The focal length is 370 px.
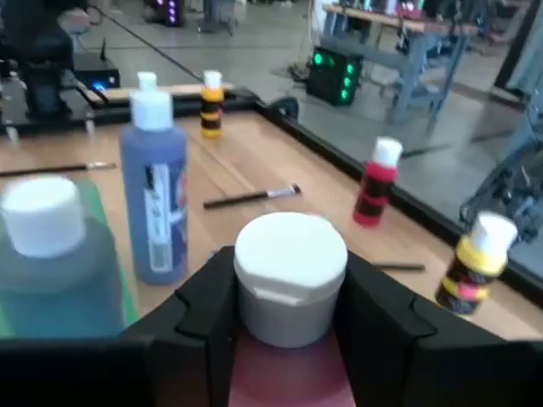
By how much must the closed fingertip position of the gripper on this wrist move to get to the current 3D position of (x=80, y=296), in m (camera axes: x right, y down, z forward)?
(-0.081, 0.020, 0.032)

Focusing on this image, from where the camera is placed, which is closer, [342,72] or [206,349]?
[206,349]

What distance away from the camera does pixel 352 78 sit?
349.0 cm

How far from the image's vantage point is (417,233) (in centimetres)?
43.8

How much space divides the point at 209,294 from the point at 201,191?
1.288 ft

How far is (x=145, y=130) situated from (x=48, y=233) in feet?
0.434

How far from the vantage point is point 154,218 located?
27.9 centimetres

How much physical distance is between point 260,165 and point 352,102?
3364 mm

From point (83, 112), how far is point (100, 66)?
1.855 metres

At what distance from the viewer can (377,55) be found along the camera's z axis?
3.391 m

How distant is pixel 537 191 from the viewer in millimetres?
1608

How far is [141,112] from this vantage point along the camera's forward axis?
0.804 feet

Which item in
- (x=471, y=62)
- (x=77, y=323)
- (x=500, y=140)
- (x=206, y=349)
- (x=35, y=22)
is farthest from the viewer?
(x=471, y=62)

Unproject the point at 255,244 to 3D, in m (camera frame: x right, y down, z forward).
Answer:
(-0.004, 0.010, 0.091)

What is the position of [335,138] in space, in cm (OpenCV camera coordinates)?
(49.7, -51.1, 290.3)

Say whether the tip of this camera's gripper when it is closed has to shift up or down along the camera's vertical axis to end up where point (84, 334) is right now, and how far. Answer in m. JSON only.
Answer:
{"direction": "down", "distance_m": 0.038}

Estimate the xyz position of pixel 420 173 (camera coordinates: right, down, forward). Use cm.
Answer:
(101.2, -20.6, 255.5)

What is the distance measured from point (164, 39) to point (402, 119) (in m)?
3.514

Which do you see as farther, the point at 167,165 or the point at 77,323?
the point at 167,165

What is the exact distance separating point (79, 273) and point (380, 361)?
0.384ft

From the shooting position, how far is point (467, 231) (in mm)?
422

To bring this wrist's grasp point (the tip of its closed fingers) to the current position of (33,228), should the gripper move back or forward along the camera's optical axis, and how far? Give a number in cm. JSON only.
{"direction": "forward", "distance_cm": 2.2}

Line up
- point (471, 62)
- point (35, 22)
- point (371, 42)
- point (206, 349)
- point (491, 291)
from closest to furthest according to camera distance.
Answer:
1. point (206, 349)
2. point (491, 291)
3. point (35, 22)
4. point (371, 42)
5. point (471, 62)

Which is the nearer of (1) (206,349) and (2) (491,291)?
(1) (206,349)

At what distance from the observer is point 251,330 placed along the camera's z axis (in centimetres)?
9.2

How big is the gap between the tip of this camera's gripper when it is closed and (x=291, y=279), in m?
0.026

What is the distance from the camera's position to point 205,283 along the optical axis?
7.9 centimetres
